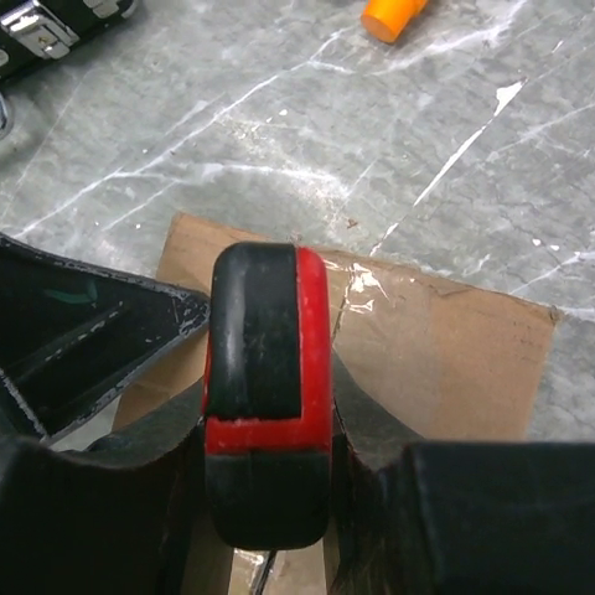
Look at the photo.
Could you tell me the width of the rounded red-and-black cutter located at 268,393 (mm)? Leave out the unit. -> 21
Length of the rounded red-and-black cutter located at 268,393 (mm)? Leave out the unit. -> 51
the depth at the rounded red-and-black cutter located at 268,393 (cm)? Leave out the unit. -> 7.7
